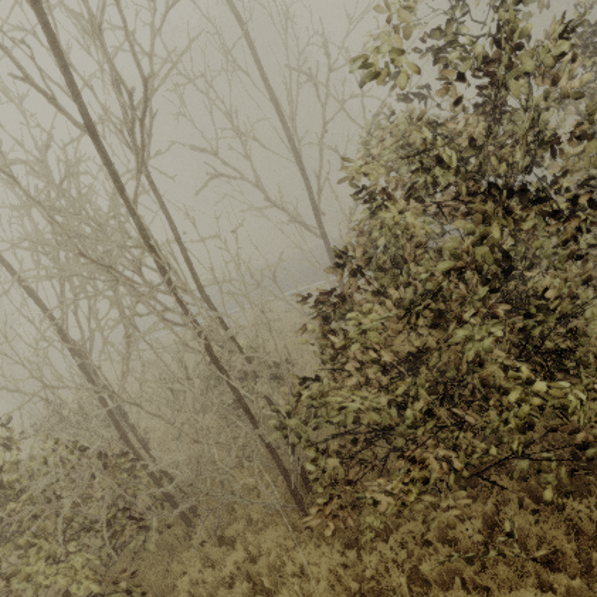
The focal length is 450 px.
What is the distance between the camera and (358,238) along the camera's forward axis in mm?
6184

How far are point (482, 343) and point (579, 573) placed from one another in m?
3.20

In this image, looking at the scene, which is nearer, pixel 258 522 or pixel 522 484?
pixel 522 484

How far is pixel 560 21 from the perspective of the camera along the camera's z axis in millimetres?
3126

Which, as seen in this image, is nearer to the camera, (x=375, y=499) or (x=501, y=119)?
(x=501, y=119)

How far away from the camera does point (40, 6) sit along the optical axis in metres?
3.20

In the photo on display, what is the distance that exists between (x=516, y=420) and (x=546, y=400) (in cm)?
57

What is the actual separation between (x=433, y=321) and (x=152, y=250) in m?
2.80

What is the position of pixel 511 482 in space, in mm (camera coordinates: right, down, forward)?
(2631, 2354, 5920)

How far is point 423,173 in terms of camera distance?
4.14 meters

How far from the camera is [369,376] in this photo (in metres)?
5.33

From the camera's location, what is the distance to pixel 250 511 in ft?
24.1

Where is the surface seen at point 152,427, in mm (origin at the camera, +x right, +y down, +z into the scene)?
(-4260, 3761, 12395)

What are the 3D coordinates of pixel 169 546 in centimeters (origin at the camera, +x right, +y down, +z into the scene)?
(-228, 439, 738)

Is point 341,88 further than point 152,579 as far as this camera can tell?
Yes

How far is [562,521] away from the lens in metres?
5.36

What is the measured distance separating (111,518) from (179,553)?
185 centimetres

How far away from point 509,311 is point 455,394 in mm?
1198

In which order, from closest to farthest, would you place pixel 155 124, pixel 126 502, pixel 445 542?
pixel 445 542
pixel 126 502
pixel 155 124

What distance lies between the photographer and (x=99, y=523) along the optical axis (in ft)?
18.6

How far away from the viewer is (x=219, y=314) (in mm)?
6259

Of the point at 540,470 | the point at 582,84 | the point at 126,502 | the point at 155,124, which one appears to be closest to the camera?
the point at 582,84
